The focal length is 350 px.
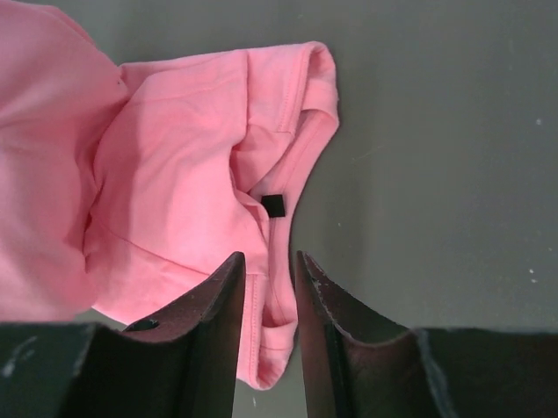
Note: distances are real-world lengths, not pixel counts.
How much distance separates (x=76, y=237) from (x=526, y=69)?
313mm

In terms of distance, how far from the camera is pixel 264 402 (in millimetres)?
234

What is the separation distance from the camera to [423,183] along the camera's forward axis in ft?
0.689

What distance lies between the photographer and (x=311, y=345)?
8.7 cm

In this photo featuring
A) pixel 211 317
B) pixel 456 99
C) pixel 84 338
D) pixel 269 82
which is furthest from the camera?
pixel 269 82

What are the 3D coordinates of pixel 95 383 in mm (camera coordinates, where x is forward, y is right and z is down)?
(31, -17, 16)

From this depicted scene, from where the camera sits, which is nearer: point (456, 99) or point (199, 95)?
point (456, 99)

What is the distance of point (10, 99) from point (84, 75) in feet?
0.158

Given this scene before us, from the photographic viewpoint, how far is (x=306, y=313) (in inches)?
3.93

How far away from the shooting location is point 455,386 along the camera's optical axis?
0.030 m

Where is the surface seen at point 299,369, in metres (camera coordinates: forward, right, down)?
(0.228, 0.013, 0.107)

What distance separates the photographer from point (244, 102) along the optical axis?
0.249 meters

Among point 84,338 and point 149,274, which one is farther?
point 149,274

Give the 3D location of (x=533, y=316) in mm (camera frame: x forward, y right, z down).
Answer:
(184, 138, 58)

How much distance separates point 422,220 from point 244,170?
0.398 feet

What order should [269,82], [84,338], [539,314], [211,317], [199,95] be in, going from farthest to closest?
[199,95]
[269,82]
[539,314]
[211,317]
[84,338]

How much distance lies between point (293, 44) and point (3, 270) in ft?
0.759

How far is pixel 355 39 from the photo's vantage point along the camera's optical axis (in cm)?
23.4

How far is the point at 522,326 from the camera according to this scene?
0.607ft

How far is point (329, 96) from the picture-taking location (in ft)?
0.741

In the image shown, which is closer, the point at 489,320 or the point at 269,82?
the point at 489,320

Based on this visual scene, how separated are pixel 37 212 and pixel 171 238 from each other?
0.282ft

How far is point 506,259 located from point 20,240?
0.271 metres
